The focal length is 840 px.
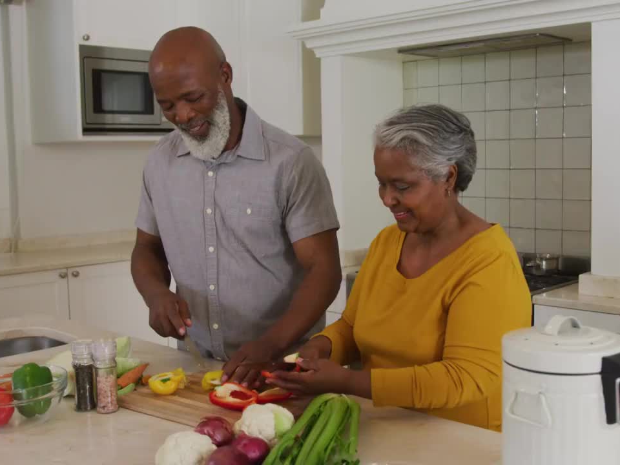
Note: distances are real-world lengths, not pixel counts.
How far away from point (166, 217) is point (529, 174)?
6.17 feet

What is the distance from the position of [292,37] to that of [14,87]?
1505 millimetres

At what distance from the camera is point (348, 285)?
3612mm

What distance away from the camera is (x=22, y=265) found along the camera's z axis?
12.6 feet

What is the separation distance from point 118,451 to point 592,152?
203cm

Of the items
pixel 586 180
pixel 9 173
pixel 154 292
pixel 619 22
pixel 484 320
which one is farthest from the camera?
pixel 9 173

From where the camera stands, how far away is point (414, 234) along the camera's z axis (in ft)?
6.16

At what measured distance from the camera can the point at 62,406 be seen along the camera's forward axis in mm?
1836

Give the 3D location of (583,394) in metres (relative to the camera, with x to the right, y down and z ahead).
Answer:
(0.35, 0.21, 1.07)

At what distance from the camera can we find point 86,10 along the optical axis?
3.95 metres

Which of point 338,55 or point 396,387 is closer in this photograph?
point 396,387

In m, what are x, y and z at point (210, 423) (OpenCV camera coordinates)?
(-0.17, 0.33, 1.46)

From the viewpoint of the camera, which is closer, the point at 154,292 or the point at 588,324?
the point at 154,292

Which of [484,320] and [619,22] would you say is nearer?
[484,320]

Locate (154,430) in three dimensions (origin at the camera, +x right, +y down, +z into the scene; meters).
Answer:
(-0.30, 0.39, 1.67)

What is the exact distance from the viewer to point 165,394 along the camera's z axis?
6.02 feet

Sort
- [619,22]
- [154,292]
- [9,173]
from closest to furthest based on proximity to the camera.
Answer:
[154,292] → [619,22] → [9,173]

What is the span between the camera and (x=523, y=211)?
3.67m

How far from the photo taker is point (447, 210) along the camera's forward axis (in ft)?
5.79

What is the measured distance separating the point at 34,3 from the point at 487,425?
11.2 ft

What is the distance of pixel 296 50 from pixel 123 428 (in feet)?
9.05

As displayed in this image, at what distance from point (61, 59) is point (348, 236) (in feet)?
5.24

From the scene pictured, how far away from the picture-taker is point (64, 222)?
14.9ft
